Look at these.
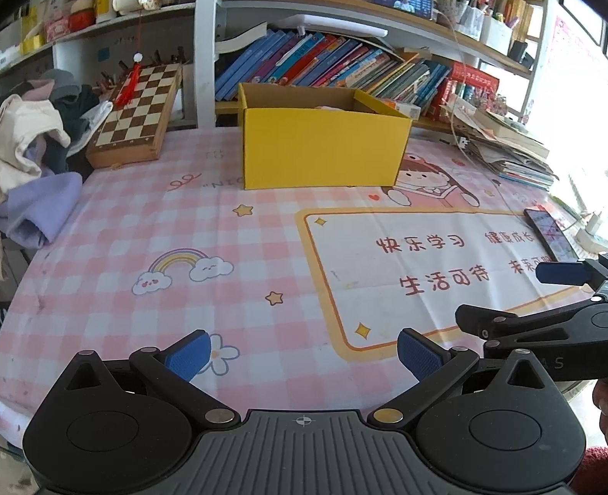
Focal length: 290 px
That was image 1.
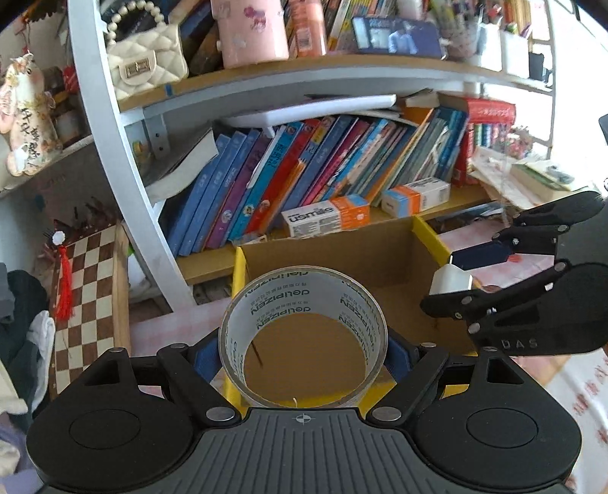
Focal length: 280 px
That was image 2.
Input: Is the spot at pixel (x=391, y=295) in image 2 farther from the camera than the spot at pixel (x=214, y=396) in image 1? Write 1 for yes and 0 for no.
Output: 1
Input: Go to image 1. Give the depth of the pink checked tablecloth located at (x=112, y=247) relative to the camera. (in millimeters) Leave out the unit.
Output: 281
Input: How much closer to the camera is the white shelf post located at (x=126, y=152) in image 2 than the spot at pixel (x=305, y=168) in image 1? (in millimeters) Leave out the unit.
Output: 106
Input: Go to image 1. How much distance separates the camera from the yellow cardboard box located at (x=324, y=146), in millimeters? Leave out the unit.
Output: 368
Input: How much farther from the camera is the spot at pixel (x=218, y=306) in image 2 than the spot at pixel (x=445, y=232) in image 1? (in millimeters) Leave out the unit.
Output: 62
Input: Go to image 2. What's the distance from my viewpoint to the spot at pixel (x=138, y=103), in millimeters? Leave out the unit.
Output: 268
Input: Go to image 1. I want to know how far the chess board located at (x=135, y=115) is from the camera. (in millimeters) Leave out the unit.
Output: 431
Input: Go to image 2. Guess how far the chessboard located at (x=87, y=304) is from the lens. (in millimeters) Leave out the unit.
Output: 312
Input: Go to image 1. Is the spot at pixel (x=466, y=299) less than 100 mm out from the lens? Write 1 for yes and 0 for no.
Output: 0
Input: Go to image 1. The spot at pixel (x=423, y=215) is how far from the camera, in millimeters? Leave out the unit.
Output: 388
